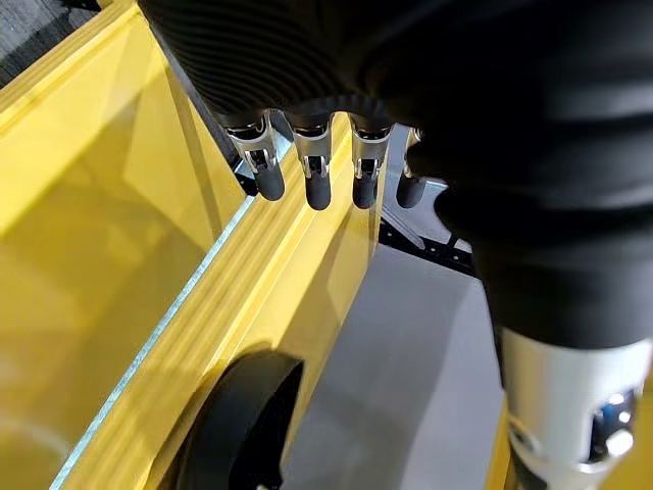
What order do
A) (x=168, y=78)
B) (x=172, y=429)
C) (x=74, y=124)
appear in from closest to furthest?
(x=172, y=429)
(x=74, y=124)
(x=168, y=78)

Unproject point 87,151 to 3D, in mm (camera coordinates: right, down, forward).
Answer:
(-295, -134, 385)

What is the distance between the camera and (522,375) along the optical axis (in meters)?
0.07

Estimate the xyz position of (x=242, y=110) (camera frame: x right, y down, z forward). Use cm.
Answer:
(-2.8, -4.7, 9.8)

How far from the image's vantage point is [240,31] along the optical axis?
0.224ft

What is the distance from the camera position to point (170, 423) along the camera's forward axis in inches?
6.83

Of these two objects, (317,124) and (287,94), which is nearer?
(287,94)

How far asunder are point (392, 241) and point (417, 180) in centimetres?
49.4

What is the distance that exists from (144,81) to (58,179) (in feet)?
0.54

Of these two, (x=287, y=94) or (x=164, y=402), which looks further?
(x=164, y=402)

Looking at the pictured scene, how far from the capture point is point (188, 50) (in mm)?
77

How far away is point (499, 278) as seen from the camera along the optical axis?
0.200 ft

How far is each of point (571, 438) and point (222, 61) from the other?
11.5cm

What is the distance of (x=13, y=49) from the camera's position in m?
0.39

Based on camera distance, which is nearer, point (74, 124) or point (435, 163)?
point (435, 163)

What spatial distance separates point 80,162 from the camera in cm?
38.2

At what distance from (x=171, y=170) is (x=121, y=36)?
17.5cm

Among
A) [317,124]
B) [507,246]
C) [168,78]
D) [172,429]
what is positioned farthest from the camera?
[168,78]

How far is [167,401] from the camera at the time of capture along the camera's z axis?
0.581 feet

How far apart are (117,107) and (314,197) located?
0.37 m

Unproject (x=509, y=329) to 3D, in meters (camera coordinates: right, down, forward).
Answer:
(0.035, 0.013, 0.065)

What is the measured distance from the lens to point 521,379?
6.7cm

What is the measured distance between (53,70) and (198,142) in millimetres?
215
